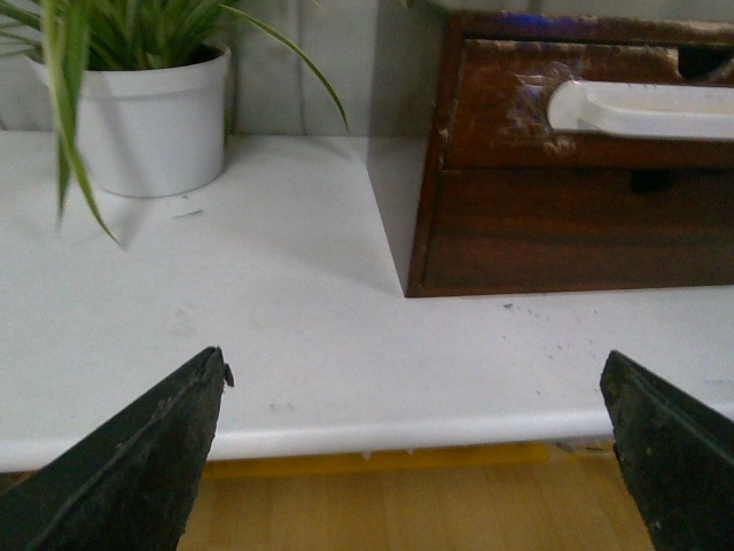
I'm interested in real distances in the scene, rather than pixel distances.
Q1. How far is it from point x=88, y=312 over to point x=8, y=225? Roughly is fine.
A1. Roughly 17 centimetres.

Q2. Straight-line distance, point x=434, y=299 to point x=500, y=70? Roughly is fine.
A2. ~18 centimetres

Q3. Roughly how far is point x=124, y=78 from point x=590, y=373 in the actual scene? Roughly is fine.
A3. It comes to 44 centimetres.

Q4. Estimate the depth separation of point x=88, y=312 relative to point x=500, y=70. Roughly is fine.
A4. About 8 centimetres further away.

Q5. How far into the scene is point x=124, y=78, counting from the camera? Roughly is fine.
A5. Roughly 38 centimetres.

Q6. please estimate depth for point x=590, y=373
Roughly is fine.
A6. It's roughly 33 centimetres from the lens.

